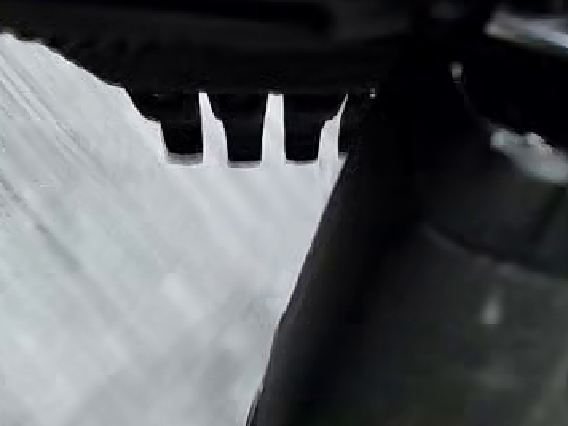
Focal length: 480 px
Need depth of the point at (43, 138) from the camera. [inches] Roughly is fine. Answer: 26 in
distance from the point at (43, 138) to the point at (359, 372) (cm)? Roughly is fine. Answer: 70 cm
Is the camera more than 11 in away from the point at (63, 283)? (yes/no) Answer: yes
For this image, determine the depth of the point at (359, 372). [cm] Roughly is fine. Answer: 6 cm
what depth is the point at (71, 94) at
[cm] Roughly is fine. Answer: 70 cm
